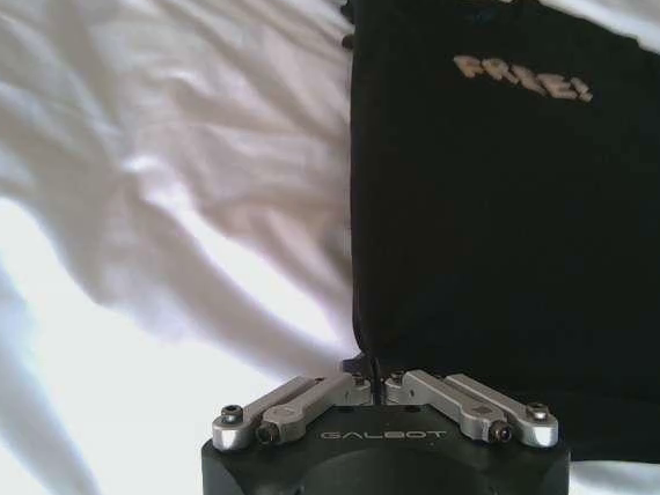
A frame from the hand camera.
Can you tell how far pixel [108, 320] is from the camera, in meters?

The depth is 0.253 m.

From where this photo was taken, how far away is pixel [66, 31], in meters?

Close to 0.412 m.

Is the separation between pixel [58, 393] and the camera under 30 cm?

Yep.

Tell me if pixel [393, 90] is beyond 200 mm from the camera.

Yep.

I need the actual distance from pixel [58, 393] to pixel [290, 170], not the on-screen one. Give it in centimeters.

About 21.2 cm.

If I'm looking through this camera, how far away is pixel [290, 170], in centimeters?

Somewhere near 35.7 cm.

